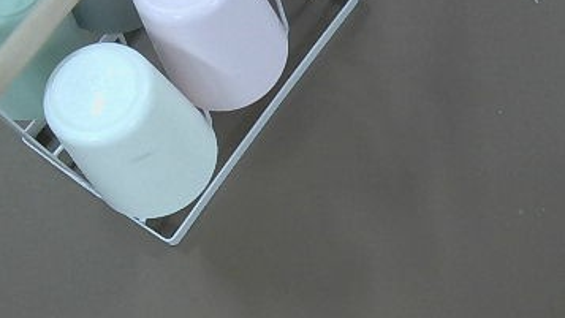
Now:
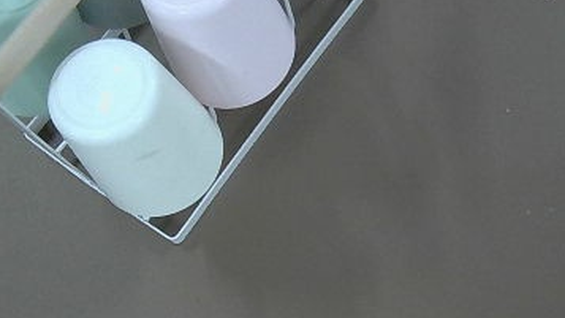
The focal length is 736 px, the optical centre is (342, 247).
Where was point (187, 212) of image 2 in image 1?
[182, 214]
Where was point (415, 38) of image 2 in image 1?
[408, 41]
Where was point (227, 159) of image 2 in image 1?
[222, 160]
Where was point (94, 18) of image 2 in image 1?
[89, 23]
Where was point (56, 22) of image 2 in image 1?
[52, 27]
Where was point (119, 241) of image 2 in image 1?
[116, 243]
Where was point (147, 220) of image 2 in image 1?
[143, 222]
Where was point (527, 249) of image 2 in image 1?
[520, 248]
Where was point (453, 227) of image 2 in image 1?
[446, 227]
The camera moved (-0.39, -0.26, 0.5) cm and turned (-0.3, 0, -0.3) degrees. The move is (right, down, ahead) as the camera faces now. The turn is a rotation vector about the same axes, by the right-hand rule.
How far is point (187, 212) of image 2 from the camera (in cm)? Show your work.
Same point in image 1: (182, 214)
Lens distortion: small
With the camera's turn undone = (182, 214) rotated by (0.3, 0, 0.3) degrees = (182, 209)
Shift in x = 182 - 187 = -5 px, too small to triangulate
Estimated depth ~ 49.9 cm
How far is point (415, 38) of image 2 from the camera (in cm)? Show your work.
Same point in image 1: (408, 41)
Lens distortion: small
With the camera's turn undone = (408, 41) rotated by (0.3, 0, 0.3) degrees = (409, 37)
Shift in x = 409 - 415 = -6 px, too small to triangulate
Estimated depth ~ 52.2 cm
